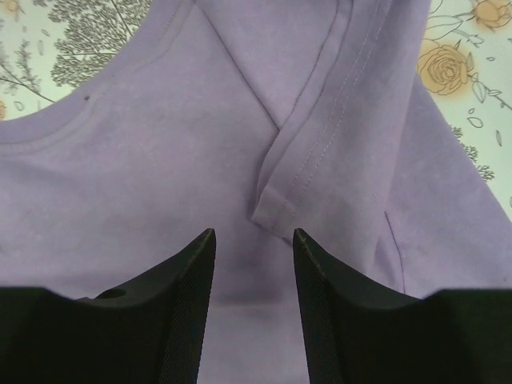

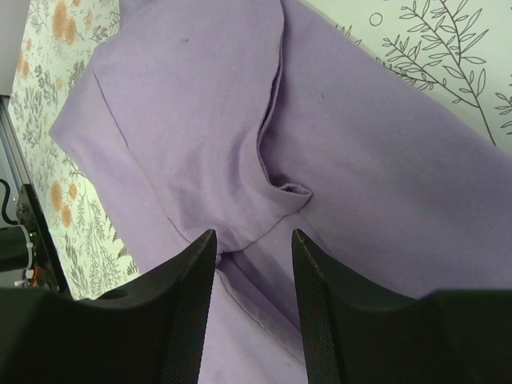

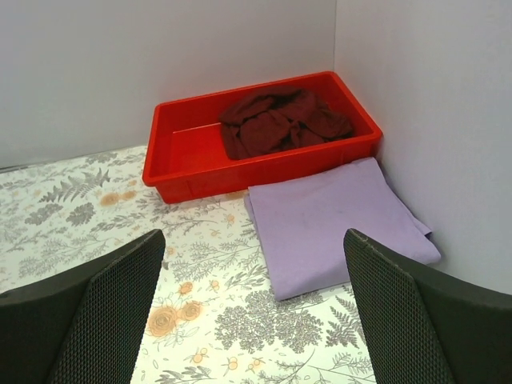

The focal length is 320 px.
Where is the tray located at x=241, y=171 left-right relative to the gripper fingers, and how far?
Left 0.027 m
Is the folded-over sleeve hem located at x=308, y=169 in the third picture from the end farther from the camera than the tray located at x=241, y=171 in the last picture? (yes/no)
No
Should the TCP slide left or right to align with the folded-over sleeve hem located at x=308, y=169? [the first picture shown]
Right
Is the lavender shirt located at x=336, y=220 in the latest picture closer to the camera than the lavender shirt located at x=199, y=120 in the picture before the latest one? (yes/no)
No
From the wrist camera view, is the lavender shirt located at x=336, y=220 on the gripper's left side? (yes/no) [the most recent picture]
No
